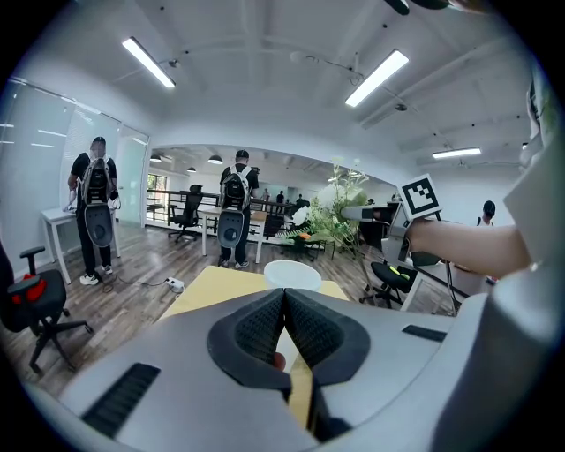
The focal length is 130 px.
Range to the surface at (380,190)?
About 523 cm
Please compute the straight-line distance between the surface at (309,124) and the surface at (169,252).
About 430 cm
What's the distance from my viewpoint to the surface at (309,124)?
About 300 cm
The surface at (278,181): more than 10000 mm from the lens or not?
No
